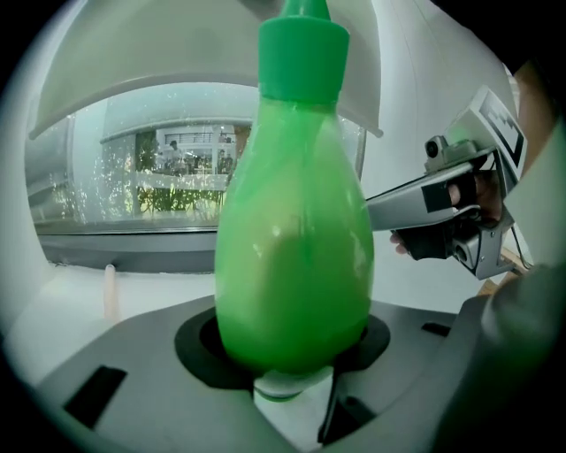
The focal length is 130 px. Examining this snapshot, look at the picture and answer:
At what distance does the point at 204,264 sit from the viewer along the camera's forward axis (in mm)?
209

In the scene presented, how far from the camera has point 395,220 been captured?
8.4 cm

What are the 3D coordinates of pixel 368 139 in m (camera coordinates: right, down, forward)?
(0.271, -0.275, 0.338)

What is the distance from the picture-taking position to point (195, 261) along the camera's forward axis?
0.206 metres

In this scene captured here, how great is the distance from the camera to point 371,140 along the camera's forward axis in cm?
33.0

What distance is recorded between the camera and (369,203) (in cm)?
9.5

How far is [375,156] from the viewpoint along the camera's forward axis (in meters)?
0.333

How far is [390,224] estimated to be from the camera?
0.088 m

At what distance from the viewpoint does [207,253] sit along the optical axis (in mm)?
215

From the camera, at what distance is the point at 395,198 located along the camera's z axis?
0.257 ft

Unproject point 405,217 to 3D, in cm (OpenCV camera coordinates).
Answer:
(9.0, -0.6, 7.7)

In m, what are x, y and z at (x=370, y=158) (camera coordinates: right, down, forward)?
(0.274, -0.209, 0.347)
